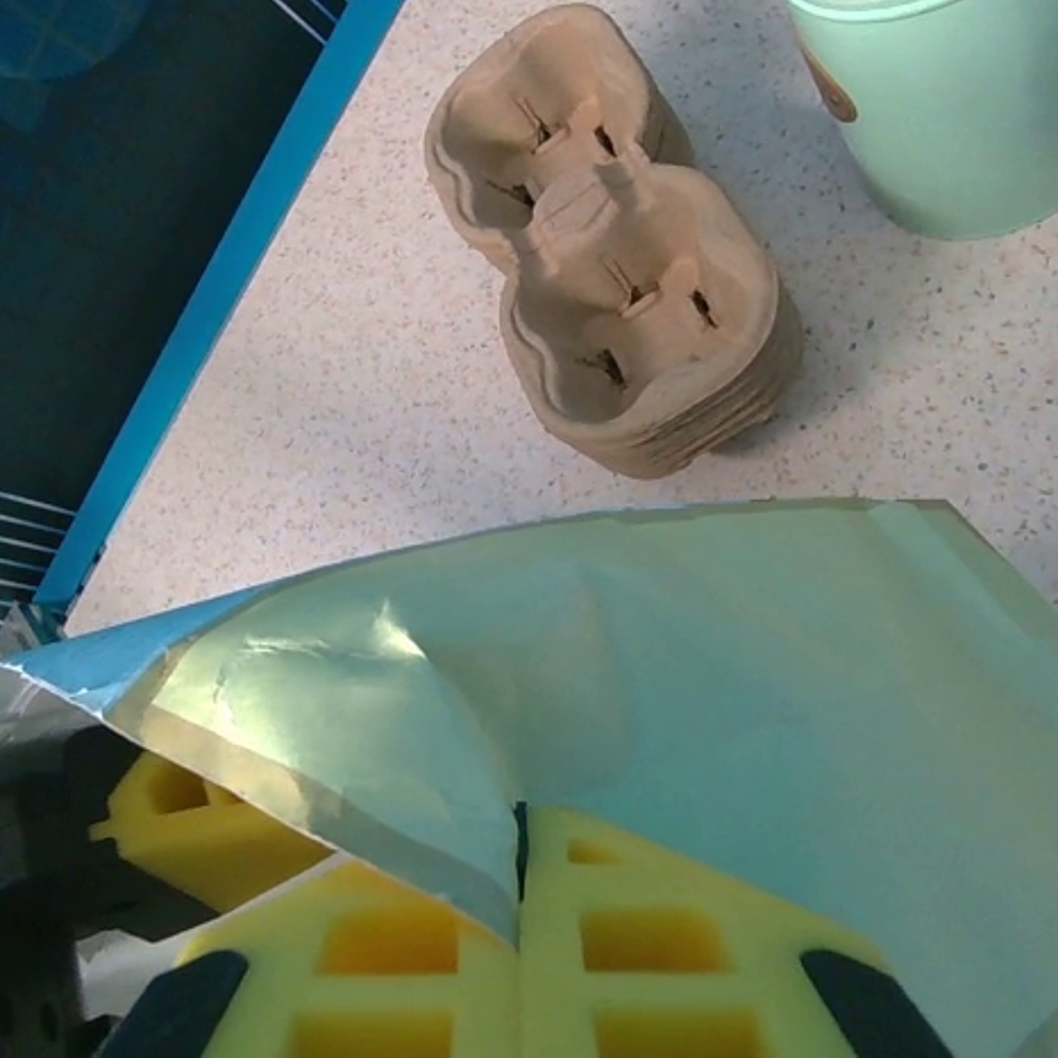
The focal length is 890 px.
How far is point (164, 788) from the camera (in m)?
0.166
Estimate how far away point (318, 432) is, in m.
0.572
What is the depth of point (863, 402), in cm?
37.8
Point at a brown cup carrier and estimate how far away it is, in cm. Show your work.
Position in the image: (648, 321)
Edges: (503, 302), (712, 182)
Apparent span = √((712 - 503)² + (302 - 182)²) = 241 px
Actual span ≈ 9.6 cm
Depth = focal length × actual span / apparent span = 890 × 9.6 / 241 = 35.5 cm
